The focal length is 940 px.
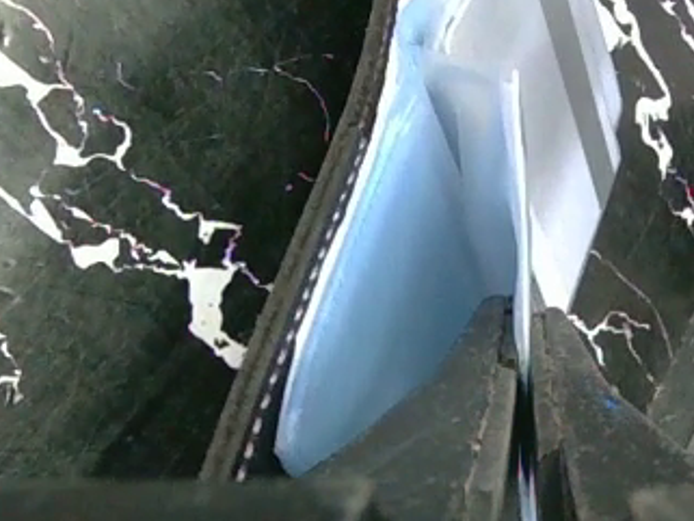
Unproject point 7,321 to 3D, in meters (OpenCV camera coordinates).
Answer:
(-0.052, 0.009, 0.160)

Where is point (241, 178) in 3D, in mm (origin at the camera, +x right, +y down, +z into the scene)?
(-19, -16, 185)

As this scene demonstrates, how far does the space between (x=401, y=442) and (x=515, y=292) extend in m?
0.040

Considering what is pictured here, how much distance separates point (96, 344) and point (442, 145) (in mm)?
70

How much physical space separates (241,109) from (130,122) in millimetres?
22

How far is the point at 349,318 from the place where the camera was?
0.392ft

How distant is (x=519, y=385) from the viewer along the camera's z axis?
115 millimetres

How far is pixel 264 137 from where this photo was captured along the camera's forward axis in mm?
189

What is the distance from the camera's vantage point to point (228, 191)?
18.3cm

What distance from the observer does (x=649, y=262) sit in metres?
0.249

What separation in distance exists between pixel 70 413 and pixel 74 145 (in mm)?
44

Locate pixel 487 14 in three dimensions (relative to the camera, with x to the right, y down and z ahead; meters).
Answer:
(0.025, -0.044, 0.163)

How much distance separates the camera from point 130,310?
17.1cm

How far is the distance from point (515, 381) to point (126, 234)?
8.6 cm

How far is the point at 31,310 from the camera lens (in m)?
0.162

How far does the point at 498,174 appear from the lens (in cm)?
13.3

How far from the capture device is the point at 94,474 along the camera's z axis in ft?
0.539
